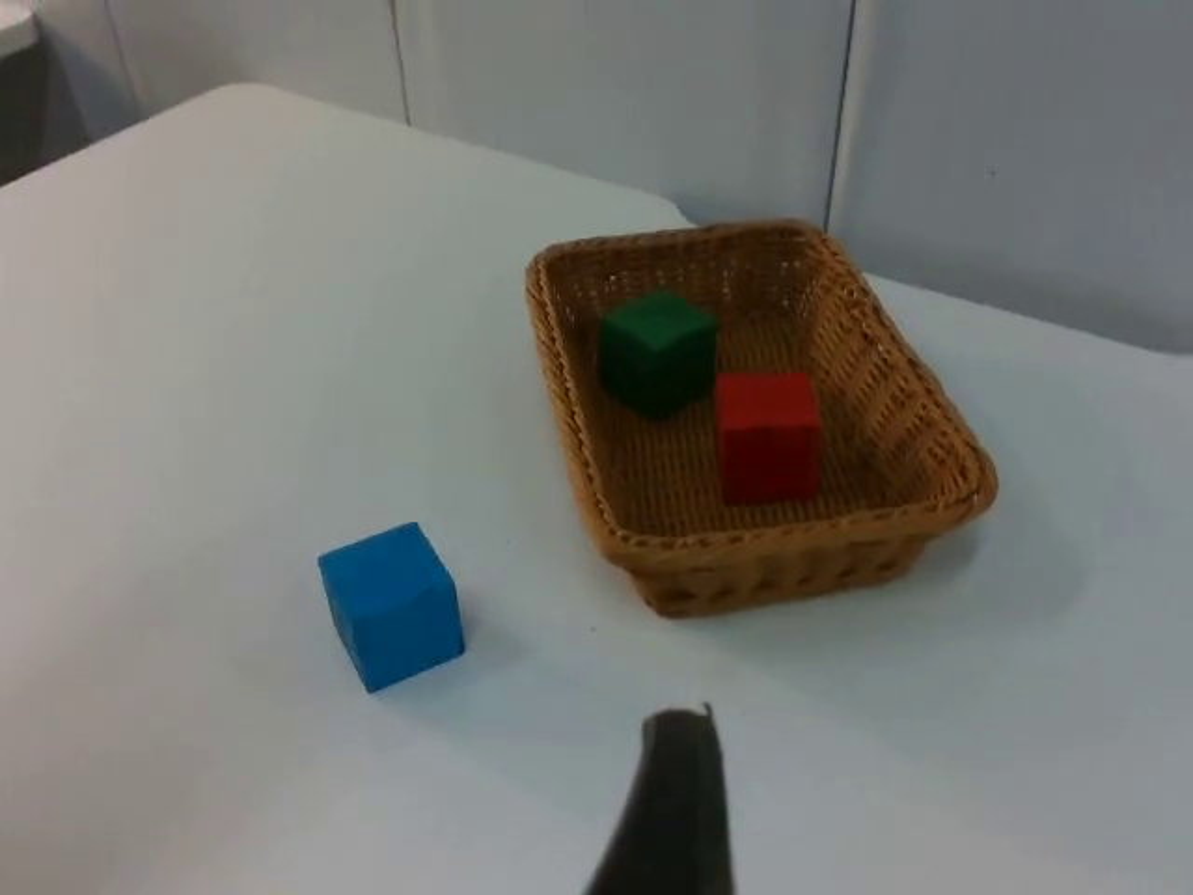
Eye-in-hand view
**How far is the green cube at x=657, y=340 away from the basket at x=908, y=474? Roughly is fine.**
154mm

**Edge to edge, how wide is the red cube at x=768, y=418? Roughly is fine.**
52mm

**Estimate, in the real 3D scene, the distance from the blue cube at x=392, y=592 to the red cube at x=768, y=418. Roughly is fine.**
206mm

